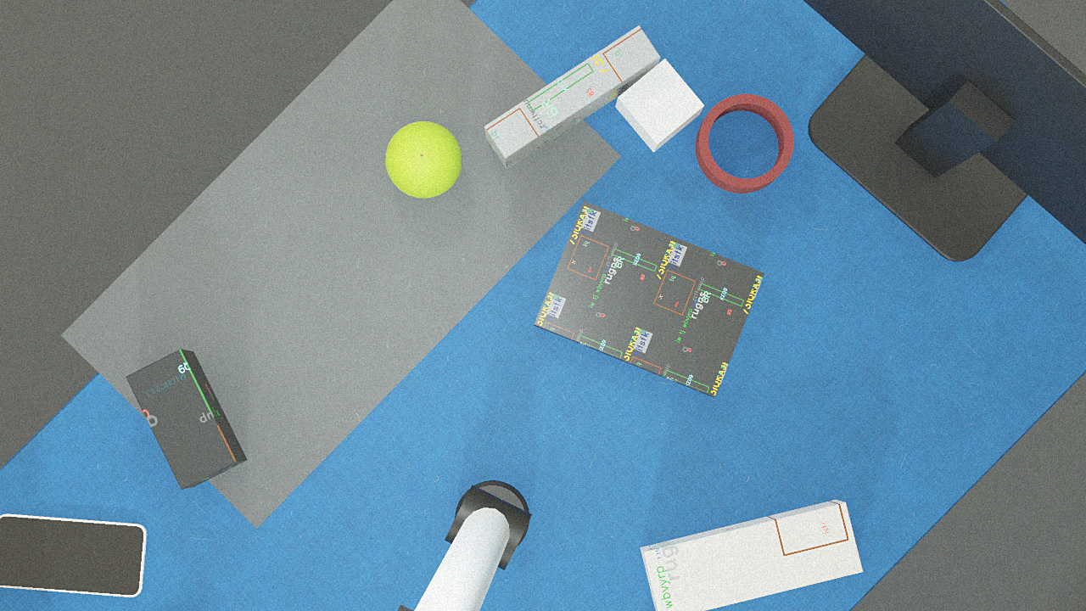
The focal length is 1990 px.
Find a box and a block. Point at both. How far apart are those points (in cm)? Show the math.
Box: pixel (752, 558), depth ≈ 194.9 cm
Block: pixel (659, 105), depth ≈ 198.1 cm
Difference in the image plane ≈ 45.6 cm
Depth difference = 198.1 − 194.9 = 3.2 cm
Straight-line distance = √(difference in the image plane² + depth difference²) = √(45.6² + 3.2²) = 45.7 cm
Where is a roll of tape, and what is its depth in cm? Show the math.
Location: (764, 112)
Opposite edges: (708, 179), (779, 108)
Span in the image = √((779 − 708)² + (179 − 108)²) = 100 px
Physical span ≈ 10.1 cm
Depth = focal length × physical span / span in the image = 1990 × 10.1 / 100 = 201.0 cm
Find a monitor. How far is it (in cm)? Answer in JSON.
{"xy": [971, 109], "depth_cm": 176.1}
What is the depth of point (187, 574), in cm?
201.4
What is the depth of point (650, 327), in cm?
200.0
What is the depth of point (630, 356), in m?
1.998
